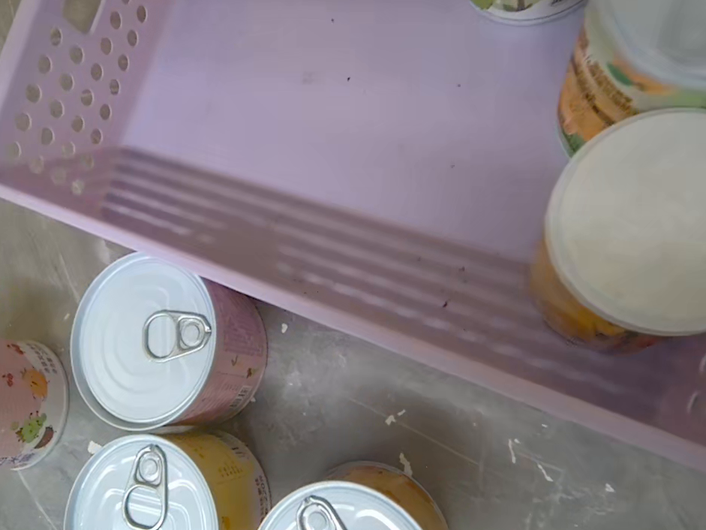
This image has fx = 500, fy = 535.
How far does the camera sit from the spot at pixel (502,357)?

approx. 24.5 cm

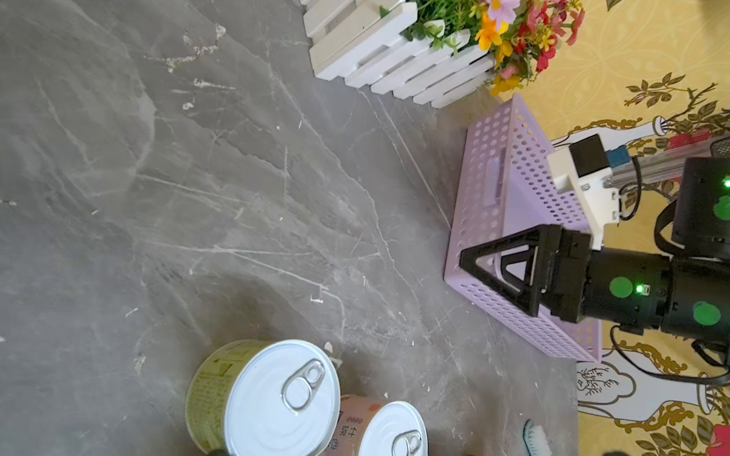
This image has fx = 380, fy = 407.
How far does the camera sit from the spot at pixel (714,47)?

approx. 52.0 cm

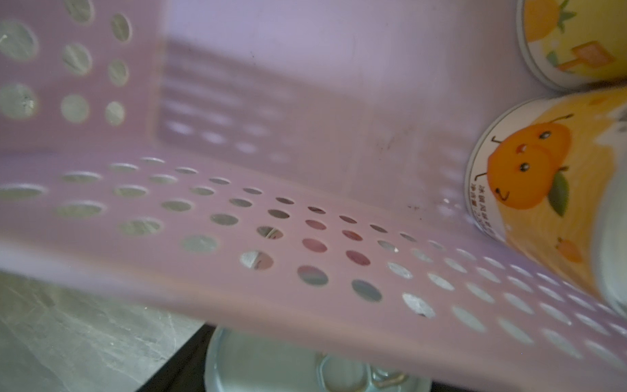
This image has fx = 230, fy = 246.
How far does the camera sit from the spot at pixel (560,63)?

approx. 9.7 cm

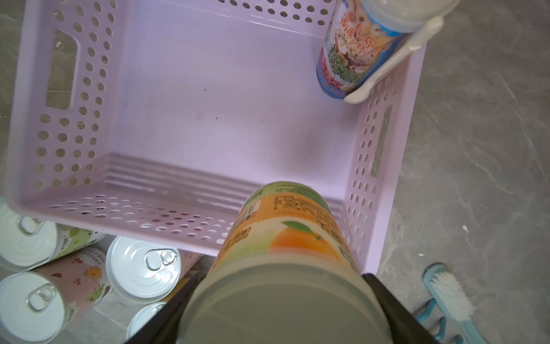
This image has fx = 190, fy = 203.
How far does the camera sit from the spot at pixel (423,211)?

approx. 26.0 cm

